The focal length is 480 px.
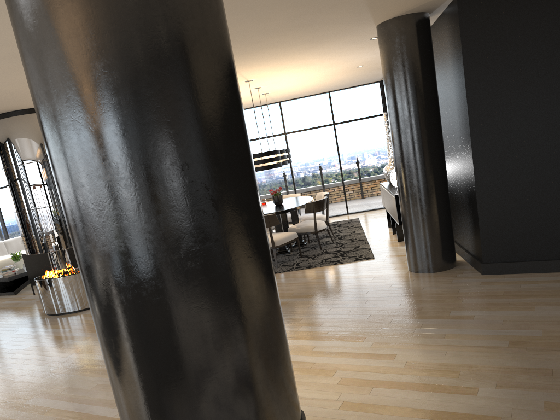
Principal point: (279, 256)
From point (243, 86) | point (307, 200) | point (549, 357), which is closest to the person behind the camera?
point (549, 357)

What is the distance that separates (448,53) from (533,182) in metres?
1.66

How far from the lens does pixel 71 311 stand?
664cm

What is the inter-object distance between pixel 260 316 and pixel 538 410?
1647 millimetres

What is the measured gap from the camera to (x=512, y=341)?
3.47 metres

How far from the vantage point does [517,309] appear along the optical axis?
158 inches

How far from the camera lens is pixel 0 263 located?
1024cm

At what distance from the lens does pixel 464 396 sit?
9.49ft

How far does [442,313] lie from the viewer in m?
4.23

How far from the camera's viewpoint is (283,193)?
11.1 m

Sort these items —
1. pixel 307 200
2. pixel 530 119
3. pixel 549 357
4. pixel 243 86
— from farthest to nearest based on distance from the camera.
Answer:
pixel 307 200 → pixel 243 86 → pixel 530 119 → pixel 549 357

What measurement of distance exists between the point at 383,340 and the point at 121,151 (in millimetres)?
2700

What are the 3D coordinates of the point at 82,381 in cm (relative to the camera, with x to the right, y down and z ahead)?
(-172, 109, 421)

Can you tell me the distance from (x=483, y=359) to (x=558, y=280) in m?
1.77

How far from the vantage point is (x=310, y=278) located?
20.3ft

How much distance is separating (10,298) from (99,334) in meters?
7.53

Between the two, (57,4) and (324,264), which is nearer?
(57,4)

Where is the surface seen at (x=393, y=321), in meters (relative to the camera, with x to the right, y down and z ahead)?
(1.00, 0.58, 4.25)

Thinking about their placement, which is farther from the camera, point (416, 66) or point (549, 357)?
point (416, 66)

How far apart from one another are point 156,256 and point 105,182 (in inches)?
14.1

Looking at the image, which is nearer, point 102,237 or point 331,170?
point 102,237

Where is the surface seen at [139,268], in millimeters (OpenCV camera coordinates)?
(-586, 52, 2016)

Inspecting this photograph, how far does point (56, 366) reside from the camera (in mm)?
4715
